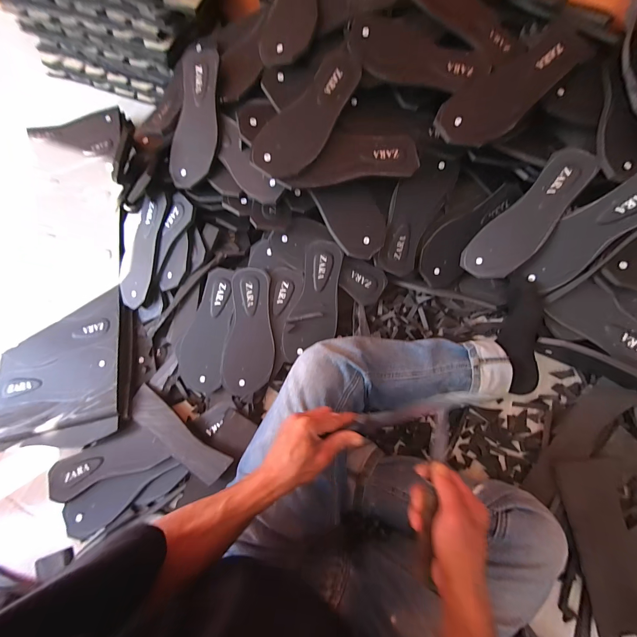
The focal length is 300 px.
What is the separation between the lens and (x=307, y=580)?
0.411 m

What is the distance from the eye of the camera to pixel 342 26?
1.736 feet

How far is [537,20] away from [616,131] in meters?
0.273

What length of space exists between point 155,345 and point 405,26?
0.781 meters

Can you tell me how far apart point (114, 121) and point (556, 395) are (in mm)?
1243

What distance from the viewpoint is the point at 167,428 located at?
57.3 centimetres

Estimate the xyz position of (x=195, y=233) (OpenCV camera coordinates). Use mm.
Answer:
(-253, -174, 612)

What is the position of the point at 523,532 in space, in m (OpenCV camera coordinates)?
(0.281, 0.294, 0.409)

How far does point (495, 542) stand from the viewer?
41.1cm

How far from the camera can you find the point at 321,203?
1.871 feet

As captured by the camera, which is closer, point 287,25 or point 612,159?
point 612,159

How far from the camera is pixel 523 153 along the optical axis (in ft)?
1.804

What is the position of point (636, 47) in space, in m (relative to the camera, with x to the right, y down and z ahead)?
(0.532, -0.455, 0.499)

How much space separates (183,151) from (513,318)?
0.719 meters

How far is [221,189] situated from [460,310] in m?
0.541

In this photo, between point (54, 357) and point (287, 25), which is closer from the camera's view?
point (287, 25)

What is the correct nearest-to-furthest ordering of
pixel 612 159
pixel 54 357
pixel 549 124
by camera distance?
pixel 612 159
pixel 549 124
pixel 54 357

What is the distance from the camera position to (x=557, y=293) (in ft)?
1.819

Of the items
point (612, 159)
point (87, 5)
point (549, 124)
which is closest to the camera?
point (612, 159)

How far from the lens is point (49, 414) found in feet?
1.941

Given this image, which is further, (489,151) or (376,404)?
(489,151)

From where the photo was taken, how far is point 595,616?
1.548ft

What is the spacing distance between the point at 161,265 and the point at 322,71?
18.83 inches
